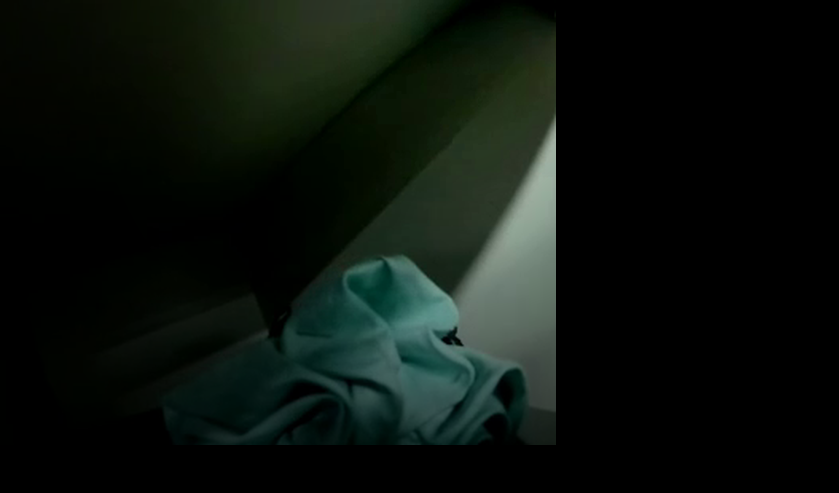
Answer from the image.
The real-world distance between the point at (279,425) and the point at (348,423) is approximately 0.022 meters.
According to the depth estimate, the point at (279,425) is 0.060 meters from the camera.
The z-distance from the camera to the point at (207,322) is 0.294 meters.
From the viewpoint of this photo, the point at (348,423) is 0.055 meters away.
